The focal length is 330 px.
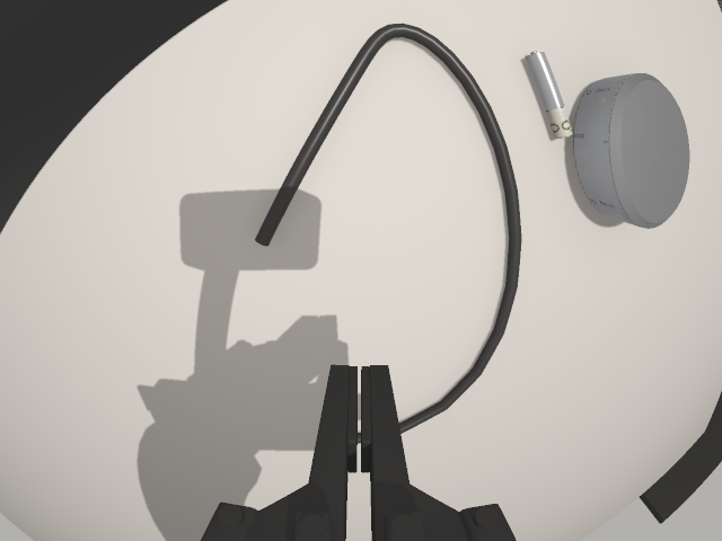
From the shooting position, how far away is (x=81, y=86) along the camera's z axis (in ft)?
1.383

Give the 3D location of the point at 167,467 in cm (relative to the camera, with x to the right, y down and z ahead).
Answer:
(-14.3, 14.5, 18.1)

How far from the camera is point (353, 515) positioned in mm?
218

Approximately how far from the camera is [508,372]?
0.183m

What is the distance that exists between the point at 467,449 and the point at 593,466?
0.726ft

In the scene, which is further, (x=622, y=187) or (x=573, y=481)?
(x=573, y=481)

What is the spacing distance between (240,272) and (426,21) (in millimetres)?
143

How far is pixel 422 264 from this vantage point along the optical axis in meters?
0.152

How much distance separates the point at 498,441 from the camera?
20.6 cm

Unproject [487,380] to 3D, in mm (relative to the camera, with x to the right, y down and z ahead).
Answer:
(78, 67, 182)

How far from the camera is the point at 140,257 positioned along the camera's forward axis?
134 mm

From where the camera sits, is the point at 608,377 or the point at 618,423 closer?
the point at 608,377

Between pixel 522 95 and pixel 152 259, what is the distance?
0.644 feet

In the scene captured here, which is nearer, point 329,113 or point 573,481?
point 329,113

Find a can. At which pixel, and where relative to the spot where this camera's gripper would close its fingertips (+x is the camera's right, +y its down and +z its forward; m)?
(632, 149), offset (0.128, -0.090, 0.017)

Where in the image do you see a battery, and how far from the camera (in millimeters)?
(549, 95), 123 millimeters

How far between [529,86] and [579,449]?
31.6 cm

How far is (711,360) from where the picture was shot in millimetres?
256

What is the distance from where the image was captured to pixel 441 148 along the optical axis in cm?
13.5
